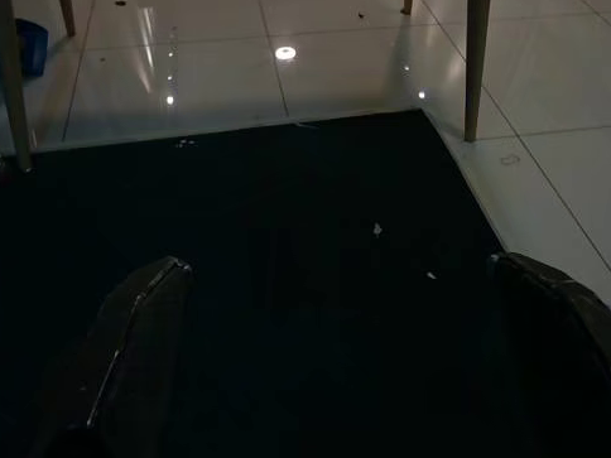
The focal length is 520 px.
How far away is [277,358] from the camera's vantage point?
91.0cm

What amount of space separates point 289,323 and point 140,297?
87.8 centimetres

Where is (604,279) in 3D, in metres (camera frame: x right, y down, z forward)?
(0.580, 0.098, 1.010)

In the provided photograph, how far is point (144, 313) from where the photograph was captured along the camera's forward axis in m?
0.083

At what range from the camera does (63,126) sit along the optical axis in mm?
1297

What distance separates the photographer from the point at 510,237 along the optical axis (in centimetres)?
107.5

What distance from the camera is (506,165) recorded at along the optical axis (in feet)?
3.961

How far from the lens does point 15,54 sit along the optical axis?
1.018 metres

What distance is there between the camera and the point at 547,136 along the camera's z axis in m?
1.274

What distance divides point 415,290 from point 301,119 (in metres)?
0.555

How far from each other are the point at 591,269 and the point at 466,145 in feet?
1.311

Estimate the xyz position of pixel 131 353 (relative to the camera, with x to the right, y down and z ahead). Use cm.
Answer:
(-2.5, 1.8, 7.7)

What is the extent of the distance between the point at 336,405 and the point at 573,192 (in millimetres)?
723

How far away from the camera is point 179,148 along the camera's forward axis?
1.240m

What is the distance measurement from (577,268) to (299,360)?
1.901 feet

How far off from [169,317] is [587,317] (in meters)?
0.069

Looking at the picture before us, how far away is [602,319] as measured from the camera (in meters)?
0.079

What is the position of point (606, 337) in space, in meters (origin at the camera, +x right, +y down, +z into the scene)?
(0.043, 0.016, 0.075)
